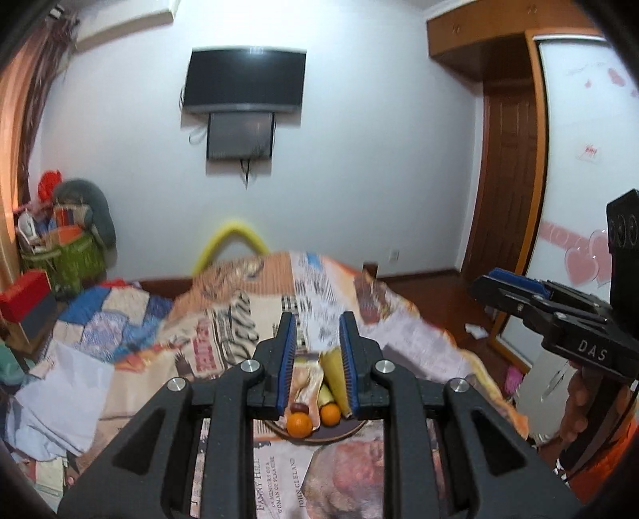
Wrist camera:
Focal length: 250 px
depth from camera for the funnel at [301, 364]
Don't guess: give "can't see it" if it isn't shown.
can't see it
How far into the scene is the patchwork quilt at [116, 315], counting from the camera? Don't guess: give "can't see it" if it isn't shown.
Close to 2.2 feet.
